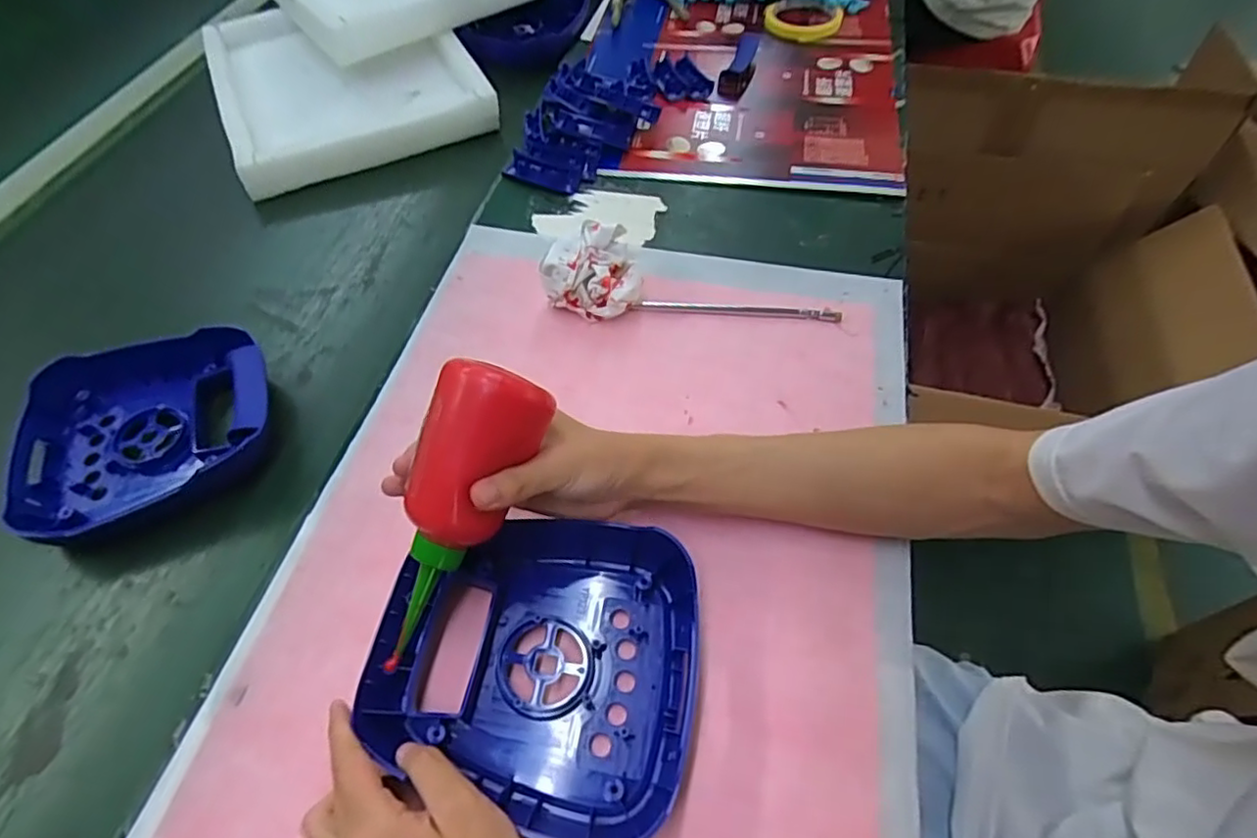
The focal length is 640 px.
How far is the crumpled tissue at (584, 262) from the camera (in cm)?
53.3
